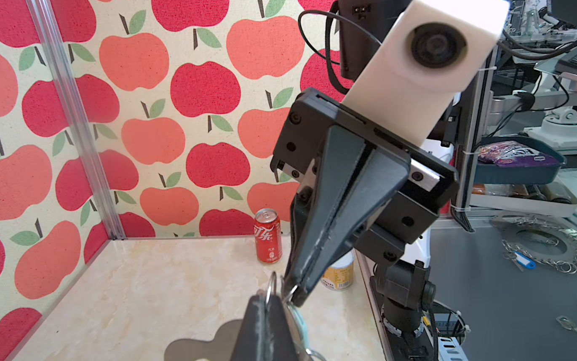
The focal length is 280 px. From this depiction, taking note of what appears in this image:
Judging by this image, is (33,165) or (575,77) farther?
(33,165)

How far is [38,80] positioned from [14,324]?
52.1 centimetres

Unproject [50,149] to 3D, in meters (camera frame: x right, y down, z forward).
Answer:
(-0.610, -0.074, 0.670)

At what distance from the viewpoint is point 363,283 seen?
67.0cm

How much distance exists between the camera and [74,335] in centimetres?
58.6

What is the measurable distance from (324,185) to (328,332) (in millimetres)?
516

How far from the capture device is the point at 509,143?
2.852 feet

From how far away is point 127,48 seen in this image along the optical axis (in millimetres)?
662

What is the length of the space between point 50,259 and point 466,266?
39.05 inches

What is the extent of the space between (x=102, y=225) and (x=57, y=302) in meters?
0.228

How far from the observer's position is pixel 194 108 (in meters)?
0.728

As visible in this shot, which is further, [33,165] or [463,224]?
[463,224]

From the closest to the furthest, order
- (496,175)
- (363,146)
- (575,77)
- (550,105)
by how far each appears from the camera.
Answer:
(363,146), (575,77), (550,105), (496,175)

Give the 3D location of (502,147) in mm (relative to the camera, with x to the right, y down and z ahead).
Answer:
(605, -96, 859)

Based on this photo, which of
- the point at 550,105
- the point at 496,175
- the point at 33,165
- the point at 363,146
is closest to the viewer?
the point at 363,146

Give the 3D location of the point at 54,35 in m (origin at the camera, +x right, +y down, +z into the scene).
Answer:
(-0.596, -0.345, 0.635)

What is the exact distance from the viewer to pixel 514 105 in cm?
70.4

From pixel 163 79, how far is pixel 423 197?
714 mm

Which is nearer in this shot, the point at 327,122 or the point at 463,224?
the point at 327,122

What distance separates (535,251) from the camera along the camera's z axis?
72.1 cm

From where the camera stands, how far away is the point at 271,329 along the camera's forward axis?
0.081 meters

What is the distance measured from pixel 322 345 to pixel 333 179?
0.502 meters

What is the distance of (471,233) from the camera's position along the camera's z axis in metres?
0.794
